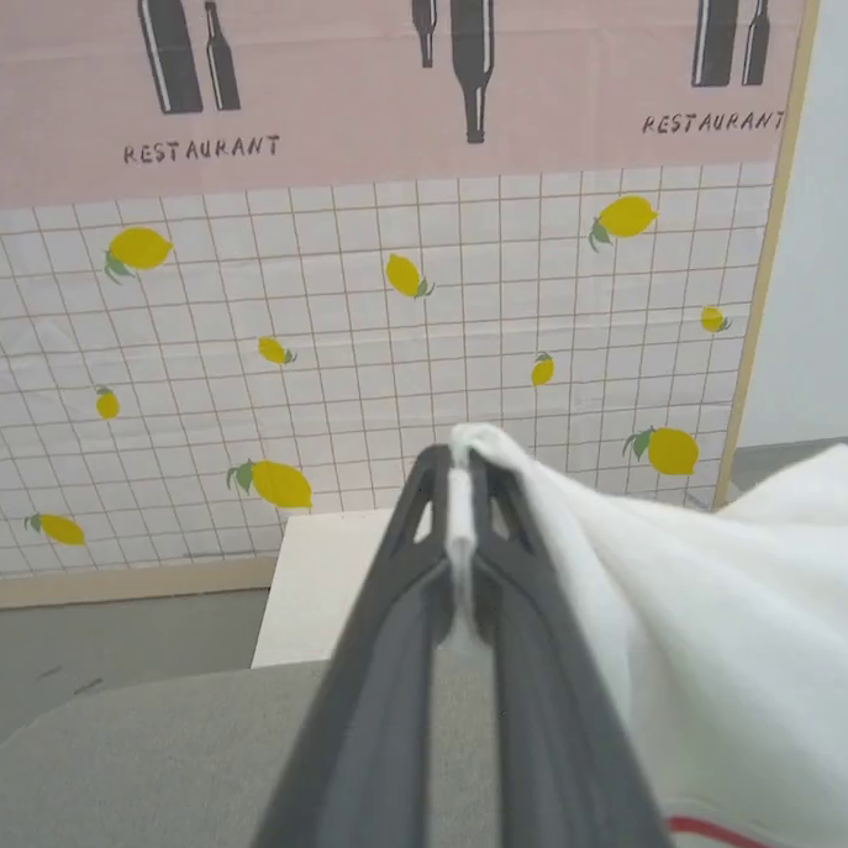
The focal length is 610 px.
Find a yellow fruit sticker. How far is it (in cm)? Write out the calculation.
Position in the image: (283, 486)
Opposite edges: (228, 470), (310, 494)
Size in the image = √((310 - 228)² + (494 - 470)²) = 85 px
Physical size ≈ 11.1 cm
Distance from the camera = focal length · physical size / size in the image = 610 · 11.1 / 85 = 79.7 cm
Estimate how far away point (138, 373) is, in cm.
72.3
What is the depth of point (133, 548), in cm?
84.7
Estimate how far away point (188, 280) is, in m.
0.674
